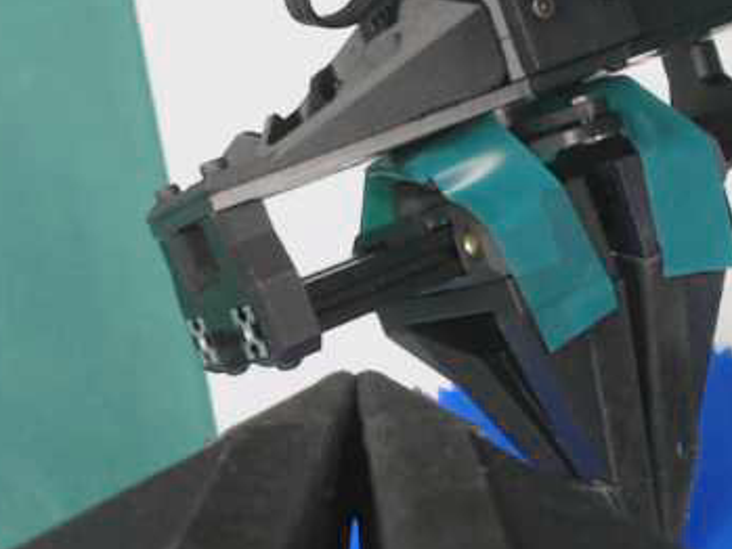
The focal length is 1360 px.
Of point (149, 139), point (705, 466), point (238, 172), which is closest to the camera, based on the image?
point (238, 172)

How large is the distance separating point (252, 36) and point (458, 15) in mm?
265

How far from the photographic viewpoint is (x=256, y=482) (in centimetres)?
10.5

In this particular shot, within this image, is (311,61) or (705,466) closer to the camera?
(705,466)

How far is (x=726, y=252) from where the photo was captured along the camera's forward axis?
0.248 metres

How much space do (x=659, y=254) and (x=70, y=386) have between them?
20.1 centimetres

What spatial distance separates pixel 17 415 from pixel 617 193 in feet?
0.681

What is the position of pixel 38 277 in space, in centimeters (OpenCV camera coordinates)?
(-10.2, 0.1, 42.4)

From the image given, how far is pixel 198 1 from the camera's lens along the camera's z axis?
20.17 inches

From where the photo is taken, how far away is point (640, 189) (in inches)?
9.70

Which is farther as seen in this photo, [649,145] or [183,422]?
[183,422]

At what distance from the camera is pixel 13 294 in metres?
0.421

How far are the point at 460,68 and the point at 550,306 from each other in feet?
0.143

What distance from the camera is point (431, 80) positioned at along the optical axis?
0.230 metres

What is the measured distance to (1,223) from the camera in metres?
0.445

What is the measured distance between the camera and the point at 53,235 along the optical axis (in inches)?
17.17

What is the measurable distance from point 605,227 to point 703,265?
0.019m

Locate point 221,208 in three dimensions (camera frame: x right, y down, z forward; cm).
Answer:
(-2.3, -1.0, 21.8)

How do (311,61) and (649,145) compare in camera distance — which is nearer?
(649,145)

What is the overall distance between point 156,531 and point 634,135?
0.175 m

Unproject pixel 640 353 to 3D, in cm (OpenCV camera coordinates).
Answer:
(5.2, 1.5, 25.6)

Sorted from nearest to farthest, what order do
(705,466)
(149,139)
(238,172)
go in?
(238,172) < (705,466) < (149,139)

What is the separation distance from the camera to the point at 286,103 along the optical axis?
46.3 cm
